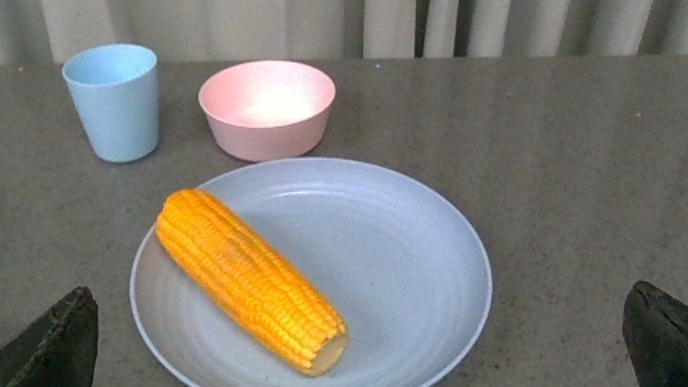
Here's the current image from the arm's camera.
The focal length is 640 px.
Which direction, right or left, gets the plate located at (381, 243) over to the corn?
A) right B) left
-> B
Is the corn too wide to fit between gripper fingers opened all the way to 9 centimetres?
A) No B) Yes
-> A
